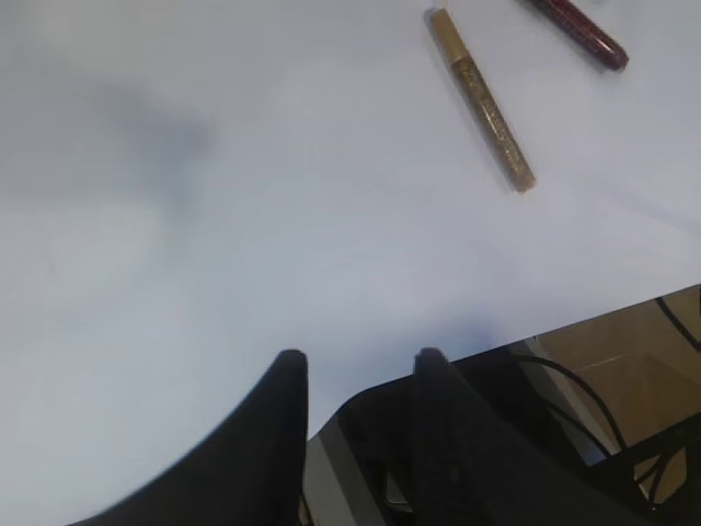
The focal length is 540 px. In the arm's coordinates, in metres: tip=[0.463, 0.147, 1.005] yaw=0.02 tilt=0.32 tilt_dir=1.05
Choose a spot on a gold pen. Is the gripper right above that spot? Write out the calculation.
Gold pen: pixel (479, 98)
Where the gripper would land: (297, 259)
Gap right in the image: about 0.116 m
Gap up in the image: about 0.105 m
Image right, in the arm's axes = (cos(yaw), sin(yaw)) = (cos(0.02), sin(0.02)) = (1.000, 0.020)
Image up, in the arm's axes = (-sin(yaw), cos(yaw)) = (-0.020, 1.000)
Move = gap right * image right + gap up * image up = 0.116 * (1.000, 0.020) + 0.105 * (-0.020, 1.000) = (0.114, 0.107) m
Goal = tip + move = (0.463, 0.147) + (0.114, 0.107) = (0.577, 0.254) m
Length of the move = sqrt(0.114^2 + 0.107^2) = 0.156 m
Lined up (within 0.02 m)? 0.156 >= 0.02, so no
